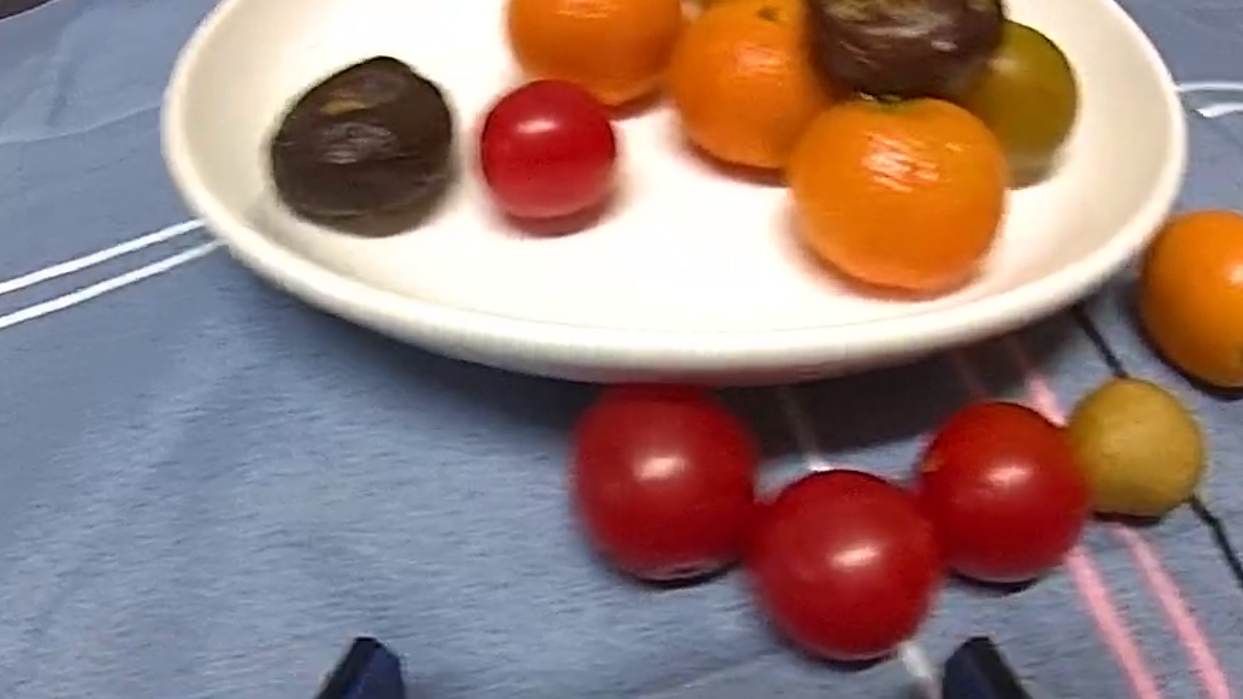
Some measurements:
### From the camera's view, to reach the white plate at (693, 280), which way must the orange at (897, 190) travel horizontally?
Left

### The small yellow fruit at (1134, 440) doesn't move. Which way, right or left, does the red tomato at (842, 556) need to travel in the image to reach it?
Right

### For grasp planning: is the width of the red tomato at (842, 556) more than 4 centimetres?
Nope

### is the orange at (897, 190) down or up from the small yellow fruit at (1134, 440) in the frame
Up

